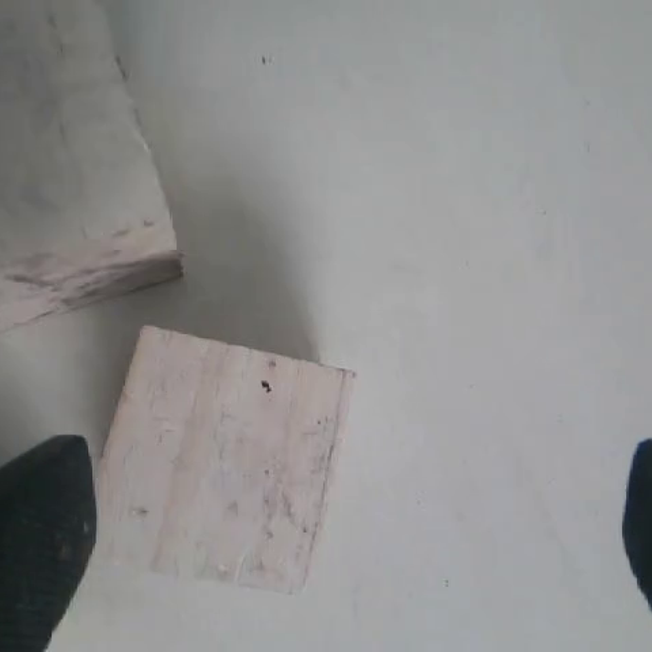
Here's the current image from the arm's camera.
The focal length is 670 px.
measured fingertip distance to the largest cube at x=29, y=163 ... 10.8 centimeters
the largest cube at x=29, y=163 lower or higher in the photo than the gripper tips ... higher
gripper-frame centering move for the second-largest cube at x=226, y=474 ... left 3.1 centimeters, down 2.5 centimeters
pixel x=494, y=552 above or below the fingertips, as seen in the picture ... below
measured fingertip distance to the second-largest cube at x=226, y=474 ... 5.5 centimeters
